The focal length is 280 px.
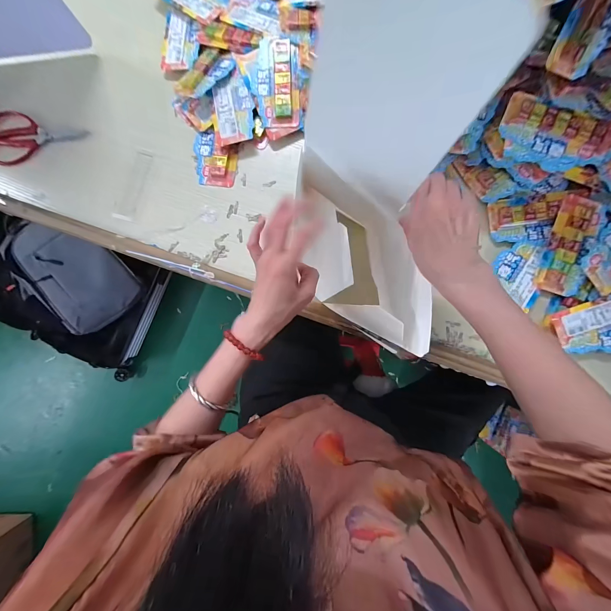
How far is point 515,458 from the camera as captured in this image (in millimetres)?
290

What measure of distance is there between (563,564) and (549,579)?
0.58 inches

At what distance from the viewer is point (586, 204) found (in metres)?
0.405

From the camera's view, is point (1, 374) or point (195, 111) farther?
point (1, 374)

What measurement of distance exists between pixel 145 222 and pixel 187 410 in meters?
0.341

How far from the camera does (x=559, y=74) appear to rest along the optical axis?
36.1cm

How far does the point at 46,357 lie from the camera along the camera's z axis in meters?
1.152

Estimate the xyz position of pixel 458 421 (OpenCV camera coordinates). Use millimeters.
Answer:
(297, 226, 534)

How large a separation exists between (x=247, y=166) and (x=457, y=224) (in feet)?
1.170

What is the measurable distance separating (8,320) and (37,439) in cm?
51.4

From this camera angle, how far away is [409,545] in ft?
0.610

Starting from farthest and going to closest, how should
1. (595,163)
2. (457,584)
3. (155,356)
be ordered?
(155,356)
(595,163)
(457,584)

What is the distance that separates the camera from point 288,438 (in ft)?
0.847

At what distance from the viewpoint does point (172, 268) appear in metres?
0.461

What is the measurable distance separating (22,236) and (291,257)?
1156 mm

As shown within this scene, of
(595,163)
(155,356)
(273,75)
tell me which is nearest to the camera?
(595,163)

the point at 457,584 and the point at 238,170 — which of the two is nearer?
the point at 457,584

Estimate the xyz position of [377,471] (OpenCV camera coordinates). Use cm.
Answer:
(6.3, 14.5, 24.0)

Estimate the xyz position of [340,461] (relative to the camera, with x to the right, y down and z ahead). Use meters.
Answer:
(0.035, 0.158, 0.278)

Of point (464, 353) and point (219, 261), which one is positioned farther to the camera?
point (219, 261)

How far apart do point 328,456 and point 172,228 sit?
432 millimetres

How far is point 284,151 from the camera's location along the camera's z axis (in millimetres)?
472

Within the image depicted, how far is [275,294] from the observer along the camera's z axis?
303 millimetres
